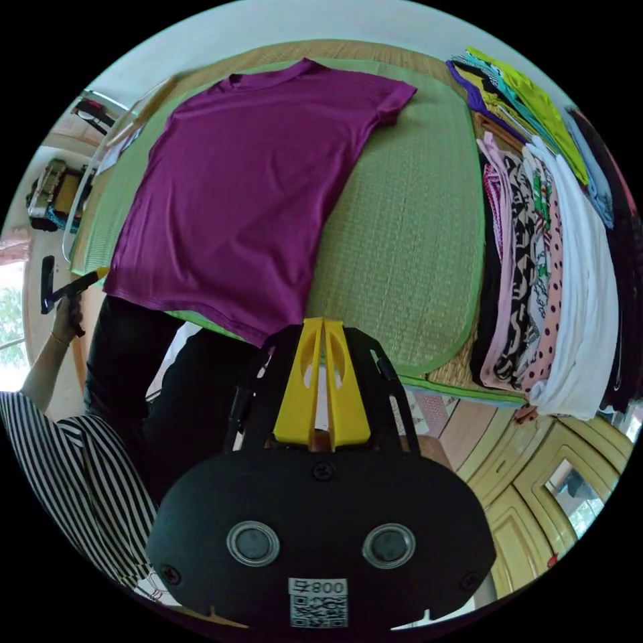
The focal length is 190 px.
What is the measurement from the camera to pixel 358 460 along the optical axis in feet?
0.16
